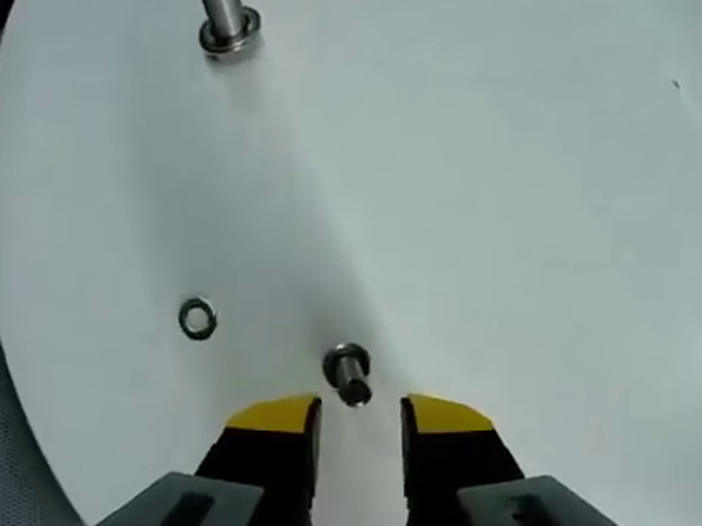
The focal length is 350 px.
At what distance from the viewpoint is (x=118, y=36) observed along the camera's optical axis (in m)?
0.166

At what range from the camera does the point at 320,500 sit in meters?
0.138

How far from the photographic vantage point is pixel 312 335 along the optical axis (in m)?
0.149

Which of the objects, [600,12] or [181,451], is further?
[600,12]

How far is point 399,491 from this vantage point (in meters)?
0.140

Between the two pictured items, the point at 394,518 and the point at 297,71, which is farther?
the point at 297,71

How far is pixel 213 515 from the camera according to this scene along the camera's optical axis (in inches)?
2.06

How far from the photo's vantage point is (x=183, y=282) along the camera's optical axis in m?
0.148

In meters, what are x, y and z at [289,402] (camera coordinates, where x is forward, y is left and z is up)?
(0.100, 0.018, -0.042)

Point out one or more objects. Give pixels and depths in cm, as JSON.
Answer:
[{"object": "table", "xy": [540, 143], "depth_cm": 17.1}, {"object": "washer", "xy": [196, 319], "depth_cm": 14.6}, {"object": "short stud", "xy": [347, 372], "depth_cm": 13.4}]

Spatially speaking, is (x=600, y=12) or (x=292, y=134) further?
(x=600, y=12)

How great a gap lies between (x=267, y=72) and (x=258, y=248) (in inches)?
3.77

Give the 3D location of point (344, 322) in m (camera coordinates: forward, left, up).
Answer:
(0.150, 0.003, -0.025)

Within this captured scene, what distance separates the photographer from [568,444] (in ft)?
0.485

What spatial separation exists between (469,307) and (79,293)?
0.193 m

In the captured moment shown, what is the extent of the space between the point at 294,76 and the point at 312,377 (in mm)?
149

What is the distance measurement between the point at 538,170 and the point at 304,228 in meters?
0.127

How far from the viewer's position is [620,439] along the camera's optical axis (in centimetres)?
14.9
